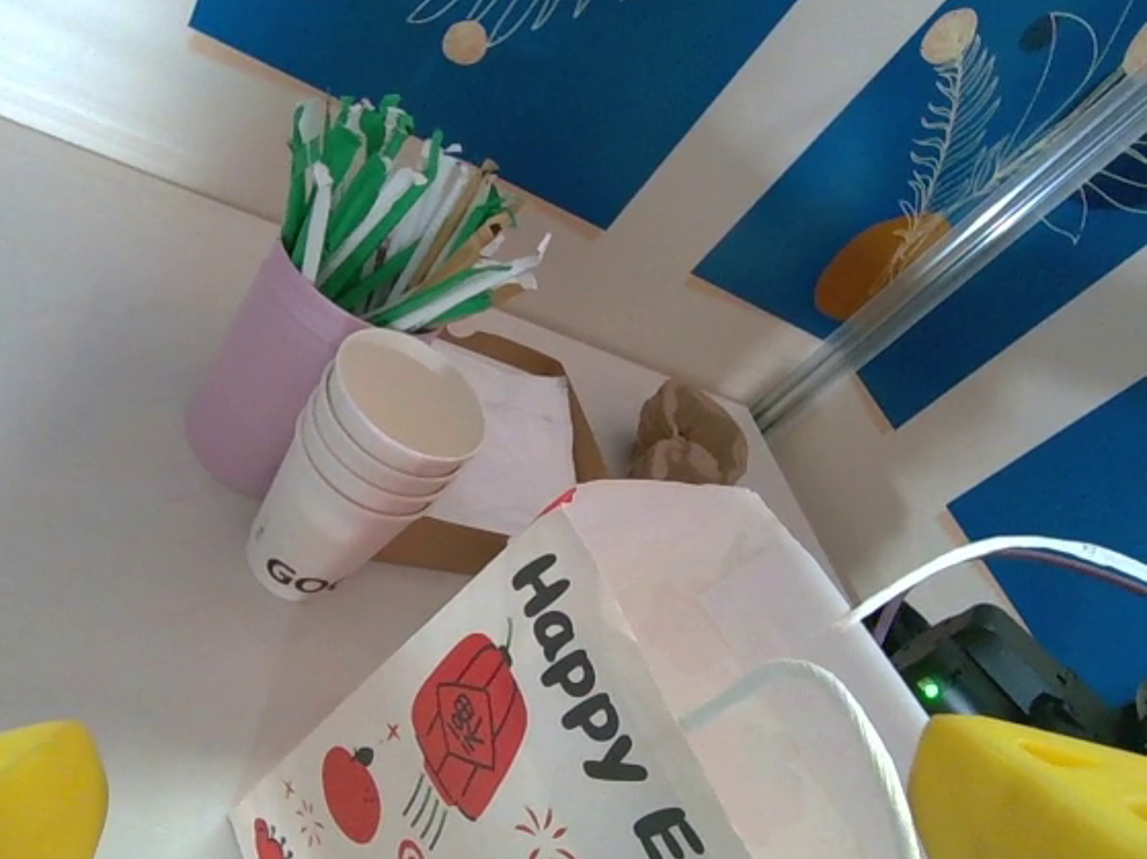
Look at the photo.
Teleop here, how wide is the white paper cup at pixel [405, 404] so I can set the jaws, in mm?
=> 83
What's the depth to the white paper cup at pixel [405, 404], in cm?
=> 39.6
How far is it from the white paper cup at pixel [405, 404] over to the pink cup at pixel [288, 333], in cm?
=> 8.7
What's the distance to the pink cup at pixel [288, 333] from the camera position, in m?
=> 0.434
